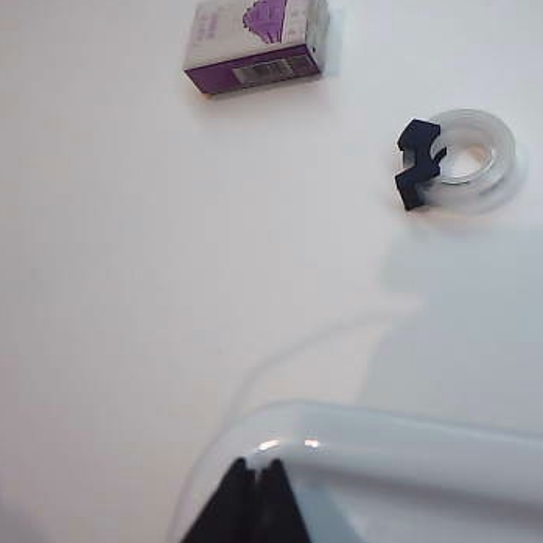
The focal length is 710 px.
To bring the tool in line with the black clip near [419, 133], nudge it right.
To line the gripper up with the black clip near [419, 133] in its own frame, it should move 46 mm to the right and 53 mm down.
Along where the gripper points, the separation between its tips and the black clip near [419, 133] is 231 mm.
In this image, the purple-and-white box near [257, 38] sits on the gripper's left.
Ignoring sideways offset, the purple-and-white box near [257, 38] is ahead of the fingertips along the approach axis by 313 mm.
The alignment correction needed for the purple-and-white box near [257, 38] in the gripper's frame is 35 mm to the left and 36 mm down.
